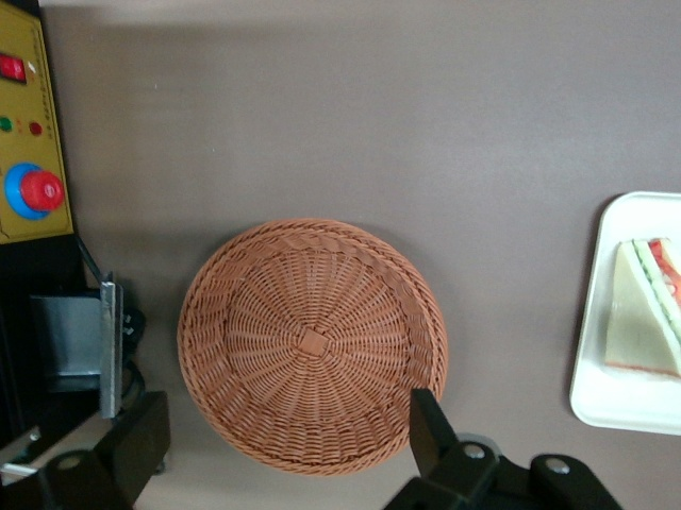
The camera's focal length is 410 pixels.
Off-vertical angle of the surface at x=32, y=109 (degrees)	1
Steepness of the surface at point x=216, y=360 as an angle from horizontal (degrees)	60
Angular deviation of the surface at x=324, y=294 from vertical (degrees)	87
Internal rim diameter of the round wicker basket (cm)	27
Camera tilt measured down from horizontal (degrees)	78
